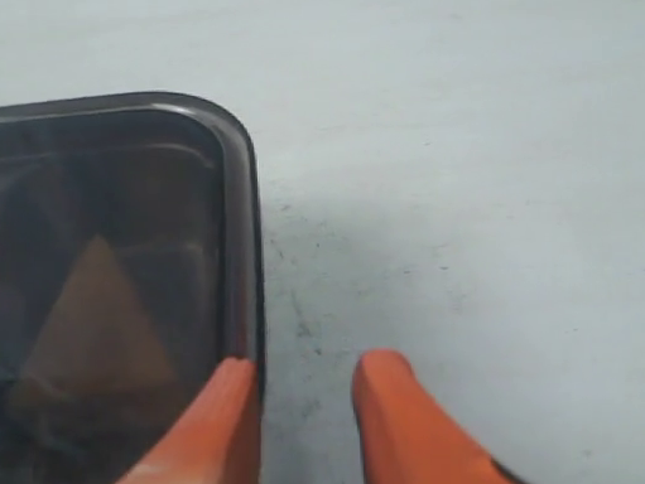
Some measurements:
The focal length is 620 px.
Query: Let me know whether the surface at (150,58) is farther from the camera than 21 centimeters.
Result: yes
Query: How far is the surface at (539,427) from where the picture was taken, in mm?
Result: 215 millimeters
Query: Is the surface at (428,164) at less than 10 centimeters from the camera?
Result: no
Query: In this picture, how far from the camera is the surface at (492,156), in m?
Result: 0.299 meters
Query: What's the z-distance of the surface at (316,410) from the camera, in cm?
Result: 21.9 centimeters
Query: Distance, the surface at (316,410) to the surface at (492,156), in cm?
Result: 15.3 centimeters
